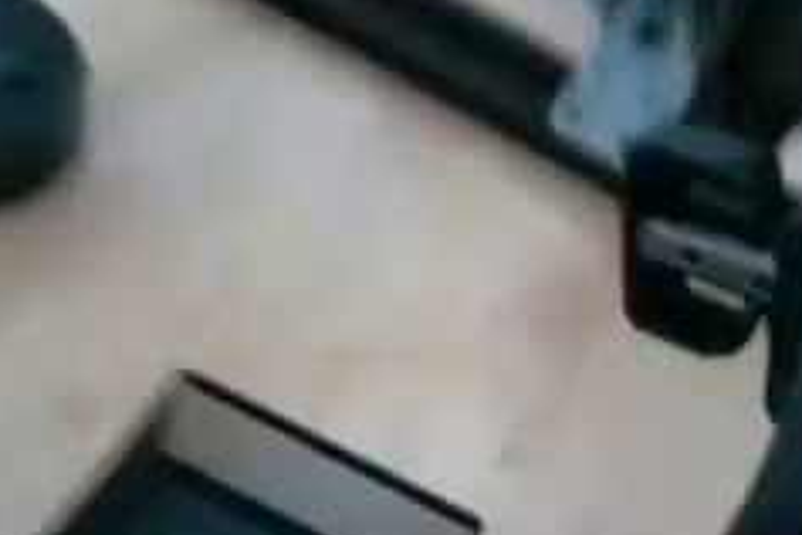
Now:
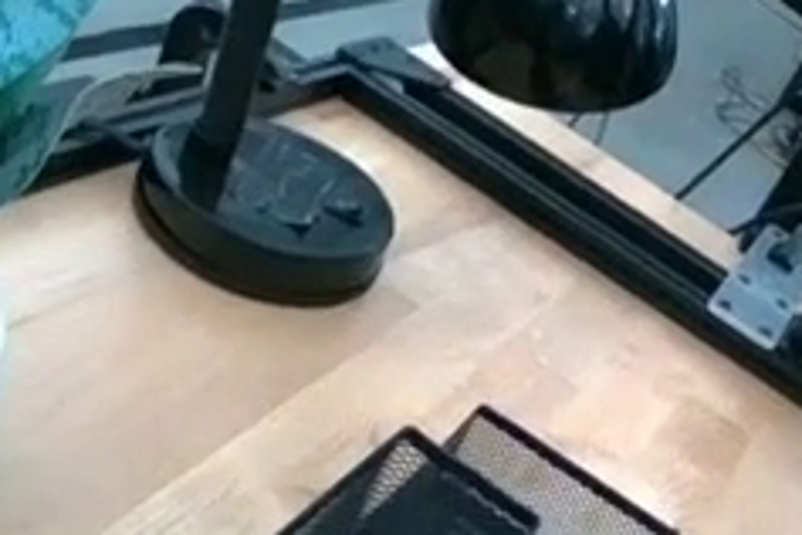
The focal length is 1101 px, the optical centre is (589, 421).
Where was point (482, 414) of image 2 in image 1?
[194, 385]
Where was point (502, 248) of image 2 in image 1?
[271, 75]
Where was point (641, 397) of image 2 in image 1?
[463, 277]
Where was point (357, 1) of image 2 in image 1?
out of view
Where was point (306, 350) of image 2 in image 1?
out of view
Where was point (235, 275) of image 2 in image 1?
out of view
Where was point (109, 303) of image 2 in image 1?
out of view
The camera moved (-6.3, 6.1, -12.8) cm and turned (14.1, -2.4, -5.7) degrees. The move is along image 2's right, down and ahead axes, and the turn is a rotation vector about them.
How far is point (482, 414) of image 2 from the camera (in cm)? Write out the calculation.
In image 1: (194, 385)
Lens distortion: small
Without the rotation = (194, 385) rotated by (-14.1, 2.4, 5.7) degrees = (231, 620)
Disparity in x = 231 - 482 = -251 px
Pixels from centre = 231 - 589 = -358 px
Depth = (focal length * move right - pixels from centre * move ahead) / disparity = (1101 * (-6.3) - (-358) * (-12.8)) / (-251) = (-6936.3 - 4582.4) / (-251) = -11518.7 / (-251) = 45.9 cm
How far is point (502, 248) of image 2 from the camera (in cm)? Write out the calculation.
In image 1: (271, 75)
Lens distortion: small
Without the rotation = (271, 75) rotated by (-14.1, 2.4, 5.7) degrees = (355, 333)
Disparity in x = 355 - 502 = -147 px
Pixels from centre = 355 - 589 = -234 px
Depth = (focal length * move right - pixels from centre * move ahead) / disparity = (1101 * (-6.3) - (-234) * (-12.8)) / (-147) = (-6936.3 - 2995.2) / (-147) = -9931.5 / (-147) = 67.6 cm
